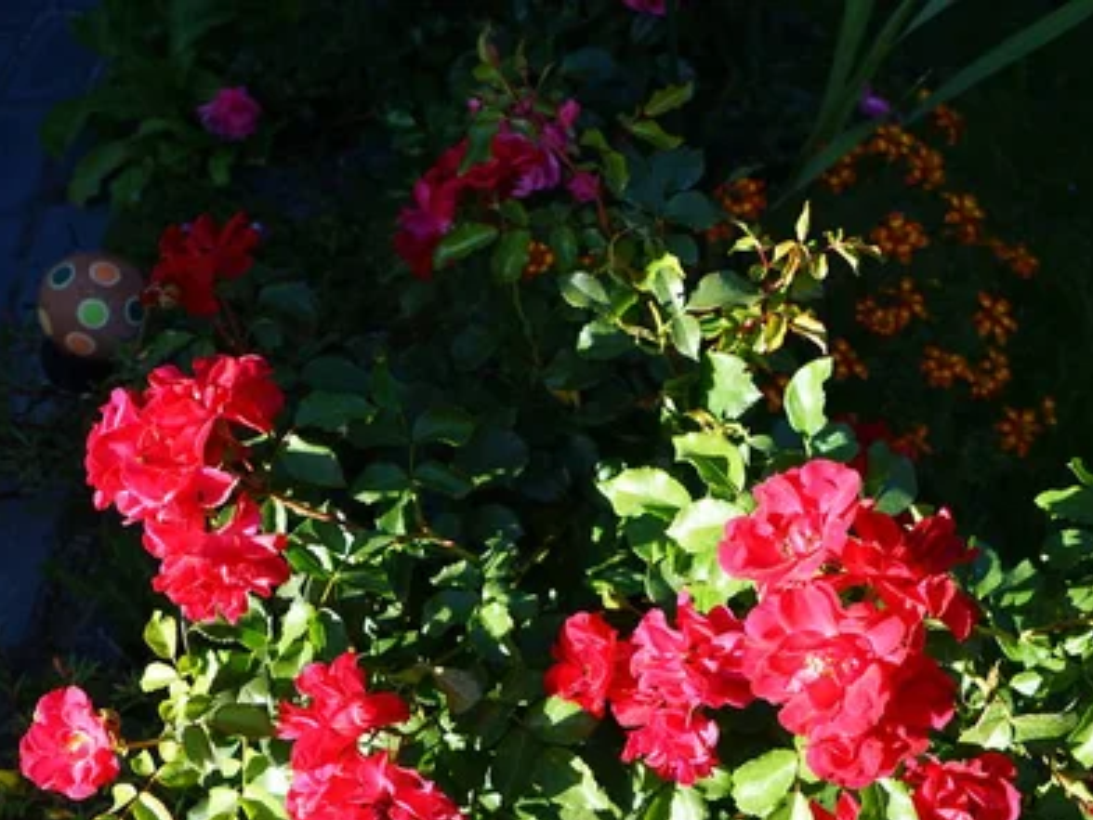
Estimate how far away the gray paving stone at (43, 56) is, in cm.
359.2
